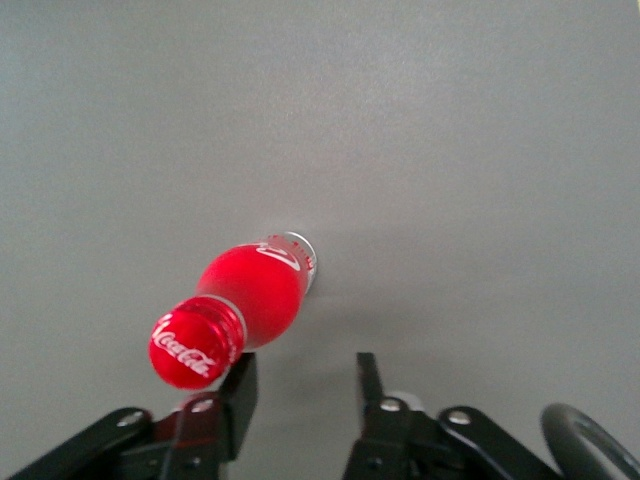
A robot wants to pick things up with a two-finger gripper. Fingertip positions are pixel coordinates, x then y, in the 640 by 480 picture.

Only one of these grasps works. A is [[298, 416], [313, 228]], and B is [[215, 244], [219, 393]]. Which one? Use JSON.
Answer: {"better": "B", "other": "misses"}

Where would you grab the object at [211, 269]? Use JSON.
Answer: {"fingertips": [[182, 261], [285, 353]]}

